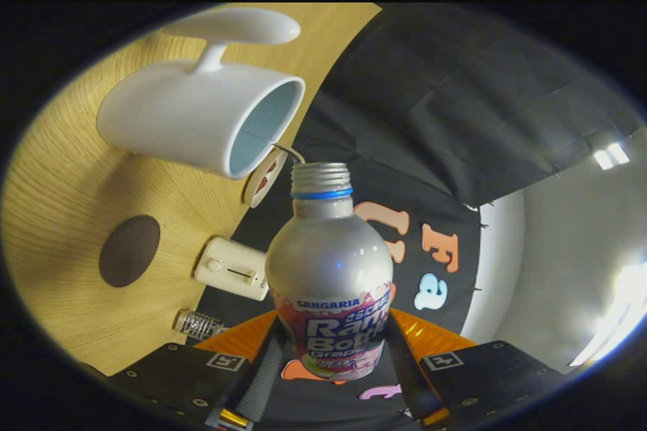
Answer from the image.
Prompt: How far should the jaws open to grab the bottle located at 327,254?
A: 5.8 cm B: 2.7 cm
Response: A

